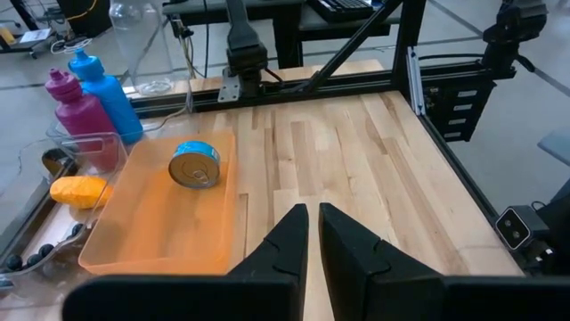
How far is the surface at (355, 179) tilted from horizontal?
0 degrees
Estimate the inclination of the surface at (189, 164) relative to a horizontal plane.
88 degrees
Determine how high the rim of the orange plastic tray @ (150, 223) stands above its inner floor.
0.064 m
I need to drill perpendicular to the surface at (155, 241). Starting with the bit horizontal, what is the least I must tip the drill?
88 degrees
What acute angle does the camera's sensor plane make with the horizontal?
47 degrees
